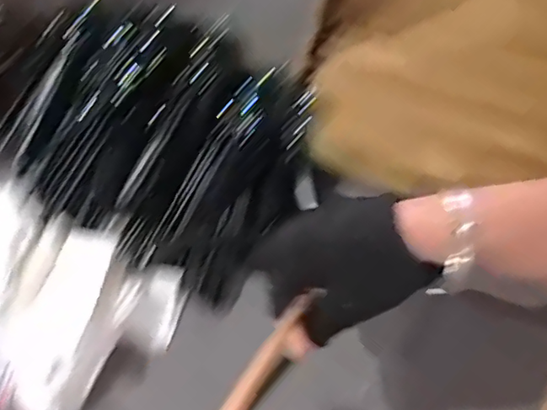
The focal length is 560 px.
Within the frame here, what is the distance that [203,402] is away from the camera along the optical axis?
0.446 meters

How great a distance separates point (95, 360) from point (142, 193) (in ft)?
0.477

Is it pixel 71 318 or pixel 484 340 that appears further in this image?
pixel 484 340

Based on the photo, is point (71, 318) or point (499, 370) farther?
point (499, 370)

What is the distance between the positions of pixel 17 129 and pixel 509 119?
0.431 metres

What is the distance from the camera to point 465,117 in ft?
1.603

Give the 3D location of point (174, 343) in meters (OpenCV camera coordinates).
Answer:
(-0.083, 0.116, 0.463)

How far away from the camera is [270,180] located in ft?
1.566

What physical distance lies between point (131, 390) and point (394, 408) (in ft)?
0.695

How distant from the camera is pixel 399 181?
0.498m

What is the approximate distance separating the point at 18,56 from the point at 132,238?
0.225 metres

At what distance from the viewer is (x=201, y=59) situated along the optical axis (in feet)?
1.596

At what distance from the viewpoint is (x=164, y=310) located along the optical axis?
1.540ft

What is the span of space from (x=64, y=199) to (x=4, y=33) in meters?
0.209

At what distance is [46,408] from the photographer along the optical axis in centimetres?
43.9

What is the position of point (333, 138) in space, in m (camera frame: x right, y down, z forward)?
(0.051, -0.058, 0.499)

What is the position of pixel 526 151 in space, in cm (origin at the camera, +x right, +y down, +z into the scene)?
(20.5, -4.3, 48.2)

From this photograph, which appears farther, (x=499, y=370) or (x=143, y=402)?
(x=499, y=370)

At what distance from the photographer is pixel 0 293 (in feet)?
1.473

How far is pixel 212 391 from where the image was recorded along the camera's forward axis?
44.7 cm

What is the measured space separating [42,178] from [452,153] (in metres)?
0.349
